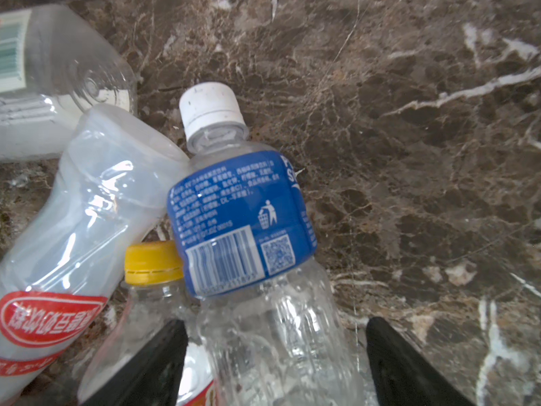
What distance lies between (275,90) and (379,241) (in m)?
0.112

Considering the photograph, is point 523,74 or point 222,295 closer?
point 222,295

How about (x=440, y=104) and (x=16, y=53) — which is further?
(x=440, y=104)

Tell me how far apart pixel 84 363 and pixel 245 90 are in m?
0.205

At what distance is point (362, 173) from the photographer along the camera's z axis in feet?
0.462

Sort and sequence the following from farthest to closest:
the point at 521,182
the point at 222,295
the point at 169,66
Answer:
1. the point at 169,66
2. the point at 521,182
3. the point at 222,295

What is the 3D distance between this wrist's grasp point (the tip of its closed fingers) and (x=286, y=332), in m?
0.009

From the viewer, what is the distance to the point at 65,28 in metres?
0.114

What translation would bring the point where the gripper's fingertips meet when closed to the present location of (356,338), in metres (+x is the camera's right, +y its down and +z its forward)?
(0.049, 0.025, 0.040)

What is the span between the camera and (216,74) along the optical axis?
0.159 m

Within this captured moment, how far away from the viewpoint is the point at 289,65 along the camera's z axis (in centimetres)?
15.2

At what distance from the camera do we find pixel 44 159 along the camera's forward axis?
6.73 inches

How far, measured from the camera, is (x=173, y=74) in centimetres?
16.3

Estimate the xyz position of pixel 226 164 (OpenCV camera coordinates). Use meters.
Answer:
(-0.017, -0.014, 0.088)

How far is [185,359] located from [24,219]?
165 millimetres

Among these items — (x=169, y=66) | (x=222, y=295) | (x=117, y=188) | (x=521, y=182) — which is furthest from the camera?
(x=169, y=66)

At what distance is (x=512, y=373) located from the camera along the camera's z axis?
0.123 metres

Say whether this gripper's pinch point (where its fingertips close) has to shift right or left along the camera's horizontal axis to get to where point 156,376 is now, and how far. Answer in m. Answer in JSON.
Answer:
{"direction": "left", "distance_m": 0.040}

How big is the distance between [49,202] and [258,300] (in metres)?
0.117

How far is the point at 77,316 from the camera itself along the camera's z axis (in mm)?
122

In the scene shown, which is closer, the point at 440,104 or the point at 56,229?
the point at 56,229

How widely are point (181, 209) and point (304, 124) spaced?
0.095 meters

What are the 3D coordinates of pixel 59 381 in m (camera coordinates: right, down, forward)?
(-0.145, 0.114, 0.159)

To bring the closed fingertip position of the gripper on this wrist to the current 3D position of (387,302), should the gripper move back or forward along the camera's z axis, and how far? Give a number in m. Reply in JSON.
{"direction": "forward", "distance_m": 0.039}

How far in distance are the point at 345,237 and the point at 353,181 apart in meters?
0.033

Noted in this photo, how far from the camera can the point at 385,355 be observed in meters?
0.081

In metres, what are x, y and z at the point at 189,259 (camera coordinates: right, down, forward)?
(-0.032, 0.021, 0.092)
